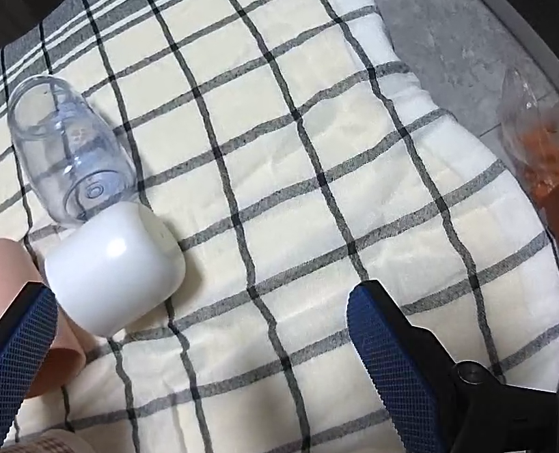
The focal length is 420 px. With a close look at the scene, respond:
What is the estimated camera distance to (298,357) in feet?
0.780

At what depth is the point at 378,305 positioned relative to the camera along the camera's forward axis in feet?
0.340

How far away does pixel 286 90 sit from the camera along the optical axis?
28.0 centimetres

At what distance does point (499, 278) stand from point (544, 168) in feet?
1.668

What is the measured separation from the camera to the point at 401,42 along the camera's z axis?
797mm

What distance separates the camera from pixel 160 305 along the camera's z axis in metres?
0.266

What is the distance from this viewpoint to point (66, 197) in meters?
0.261

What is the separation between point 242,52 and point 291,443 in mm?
271

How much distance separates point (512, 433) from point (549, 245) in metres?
0.194

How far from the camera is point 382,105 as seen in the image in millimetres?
259

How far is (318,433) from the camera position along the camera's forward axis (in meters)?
0.223

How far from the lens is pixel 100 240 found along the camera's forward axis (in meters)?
0.215

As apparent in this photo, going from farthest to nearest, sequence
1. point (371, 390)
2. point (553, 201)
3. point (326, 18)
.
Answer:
point (553, 201) → point (326, 18) → point (371, 390)

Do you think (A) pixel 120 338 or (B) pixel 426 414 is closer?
(B) pixel 426 414

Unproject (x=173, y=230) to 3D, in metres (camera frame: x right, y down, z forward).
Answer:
(-0.071, 0.003, 0.276)

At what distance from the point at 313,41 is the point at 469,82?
23.52 inches

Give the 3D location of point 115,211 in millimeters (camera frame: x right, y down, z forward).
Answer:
(-91, -7, 222)

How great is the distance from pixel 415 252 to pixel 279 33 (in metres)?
0.185

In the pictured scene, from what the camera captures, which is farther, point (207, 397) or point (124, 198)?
point (124, 198)

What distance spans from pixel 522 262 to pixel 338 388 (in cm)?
12.8

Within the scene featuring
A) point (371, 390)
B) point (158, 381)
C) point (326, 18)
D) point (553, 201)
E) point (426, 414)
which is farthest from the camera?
point (553, 201)

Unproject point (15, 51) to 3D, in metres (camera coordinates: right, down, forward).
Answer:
(-0.293, -0.194, 0.374)
